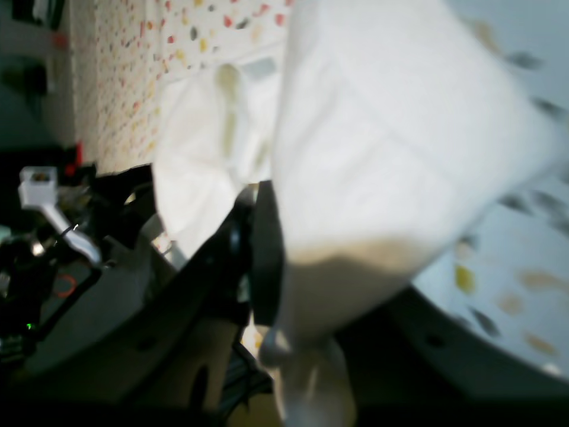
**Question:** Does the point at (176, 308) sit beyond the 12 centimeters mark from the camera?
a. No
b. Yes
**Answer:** a.

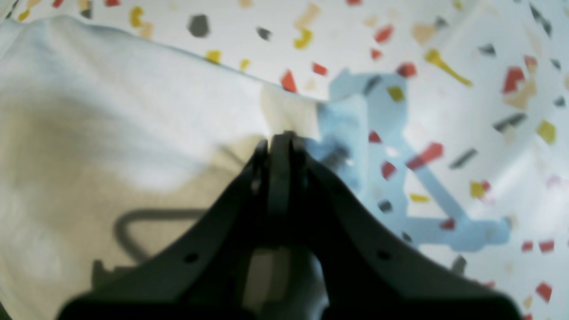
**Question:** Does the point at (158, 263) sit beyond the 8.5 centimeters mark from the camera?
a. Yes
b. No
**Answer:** b.

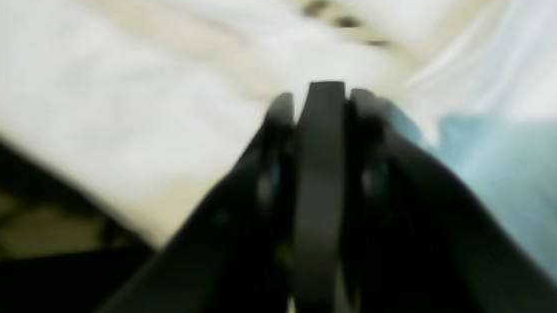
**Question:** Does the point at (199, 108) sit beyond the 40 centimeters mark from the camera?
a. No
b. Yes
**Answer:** a.

